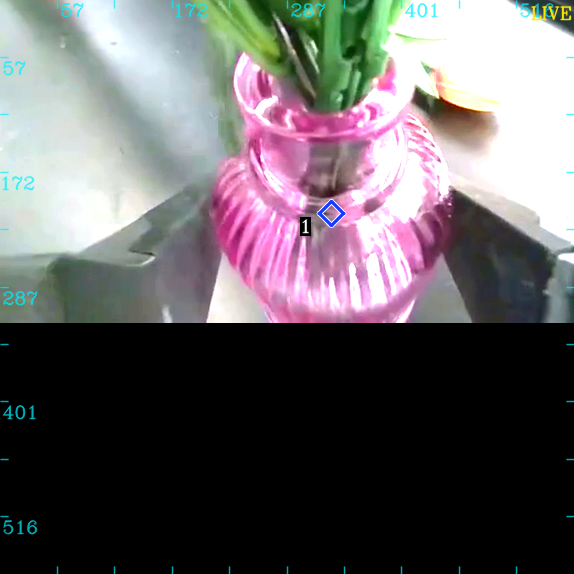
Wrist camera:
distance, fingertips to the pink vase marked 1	33 mm
